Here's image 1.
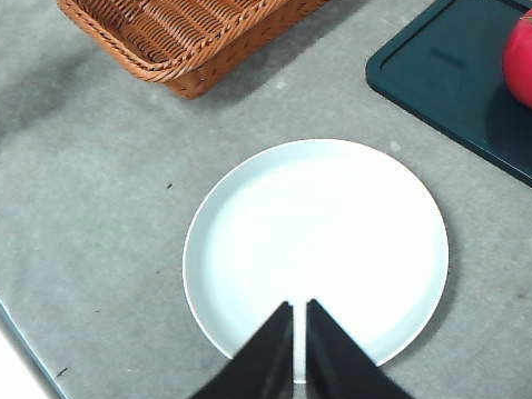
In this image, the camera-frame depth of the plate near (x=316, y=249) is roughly 36.5 cm.
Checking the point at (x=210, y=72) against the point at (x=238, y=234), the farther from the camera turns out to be the point at (x=210, y=72).
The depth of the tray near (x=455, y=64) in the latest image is 42.7 cm.
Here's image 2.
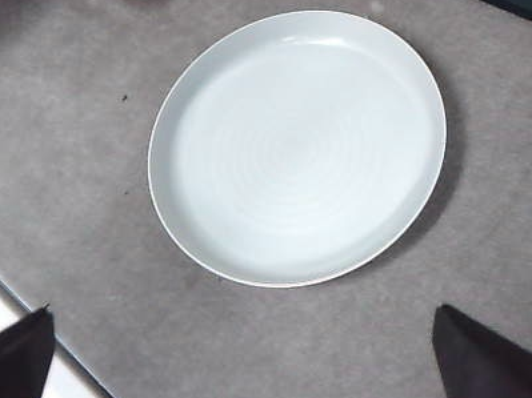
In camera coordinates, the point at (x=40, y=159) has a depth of 44.1 cm.
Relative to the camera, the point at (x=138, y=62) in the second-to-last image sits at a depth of 41.6 cm.
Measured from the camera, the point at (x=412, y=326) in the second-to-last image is 31.4 cm away.
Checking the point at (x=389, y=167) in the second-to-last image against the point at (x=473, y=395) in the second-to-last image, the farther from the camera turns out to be the point at (x=389, y=167) in the second-to-last image.
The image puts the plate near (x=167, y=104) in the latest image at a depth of 40.1 cm.
